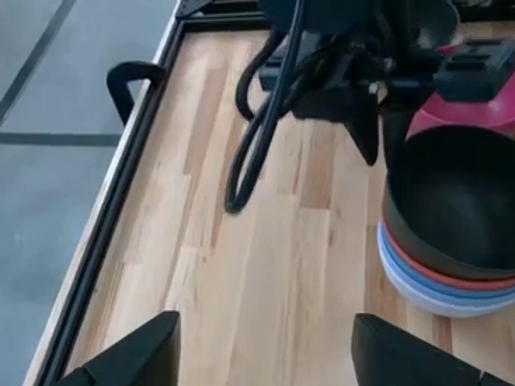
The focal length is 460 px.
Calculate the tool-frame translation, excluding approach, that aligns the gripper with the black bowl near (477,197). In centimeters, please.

23.0 cm right; 4.2 cm down

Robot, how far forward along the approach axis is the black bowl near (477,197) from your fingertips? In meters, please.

0.343 m

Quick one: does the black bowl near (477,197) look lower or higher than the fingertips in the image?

higher

